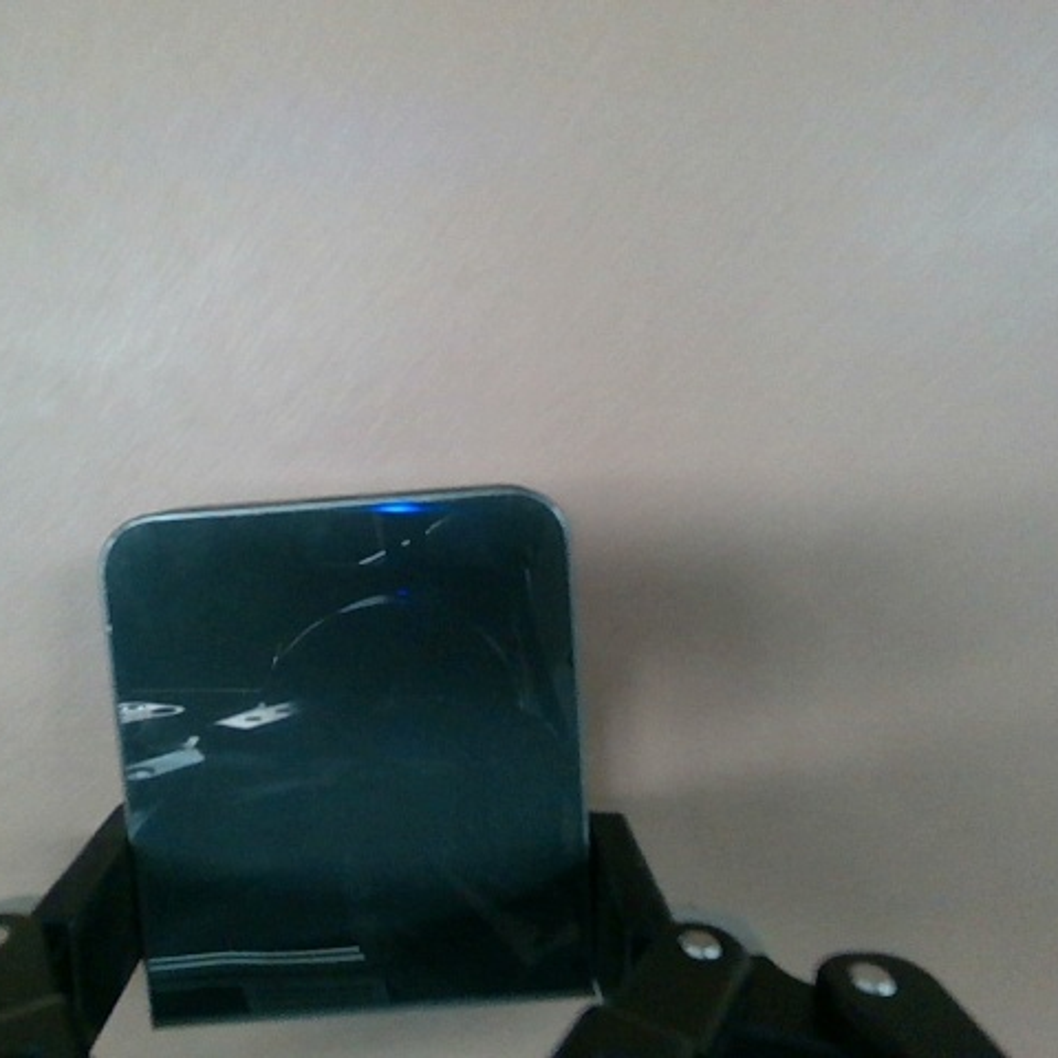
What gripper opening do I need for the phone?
It measures about 0.072 m.
